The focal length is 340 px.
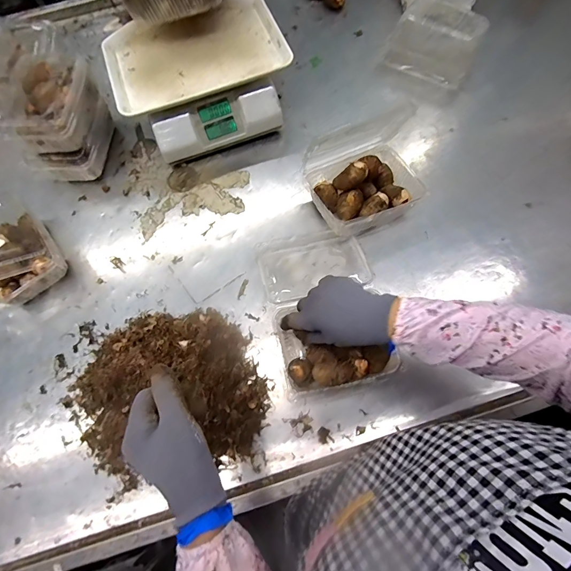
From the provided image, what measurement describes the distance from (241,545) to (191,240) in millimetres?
440

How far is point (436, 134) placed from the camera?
662 mm

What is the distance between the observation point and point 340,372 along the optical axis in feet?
1.482

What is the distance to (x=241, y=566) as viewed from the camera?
0.954 feet

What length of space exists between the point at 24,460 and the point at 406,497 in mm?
533

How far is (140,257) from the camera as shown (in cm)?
58.9

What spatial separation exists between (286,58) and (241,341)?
47.0cm

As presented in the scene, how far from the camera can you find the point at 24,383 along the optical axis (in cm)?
52.3

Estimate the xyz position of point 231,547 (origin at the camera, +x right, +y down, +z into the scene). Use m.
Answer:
(-0.047, 0.226, 0.297)

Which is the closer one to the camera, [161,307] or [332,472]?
[332,472]

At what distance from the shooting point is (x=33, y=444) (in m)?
0.497

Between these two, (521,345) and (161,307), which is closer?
(521,345)

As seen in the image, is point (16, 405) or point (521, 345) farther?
point (16, 405)

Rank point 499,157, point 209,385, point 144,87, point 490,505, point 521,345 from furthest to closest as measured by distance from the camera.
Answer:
point 499,157
point 144,87
point 209,385
point 521,345
point 490,505

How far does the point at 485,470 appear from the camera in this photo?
0.720 feet

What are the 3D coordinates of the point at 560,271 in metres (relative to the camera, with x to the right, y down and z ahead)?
(0.458, -0.024, 0.572)

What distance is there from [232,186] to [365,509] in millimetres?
529

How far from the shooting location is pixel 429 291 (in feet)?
1.835

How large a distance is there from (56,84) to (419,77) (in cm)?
66.5

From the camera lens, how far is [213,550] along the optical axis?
0.938ft

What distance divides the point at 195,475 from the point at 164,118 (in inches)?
21.17

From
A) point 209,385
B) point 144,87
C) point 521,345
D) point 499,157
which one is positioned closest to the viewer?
point 521,345

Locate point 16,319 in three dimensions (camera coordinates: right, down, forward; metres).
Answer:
(-0.445, 0.056, 0.557)
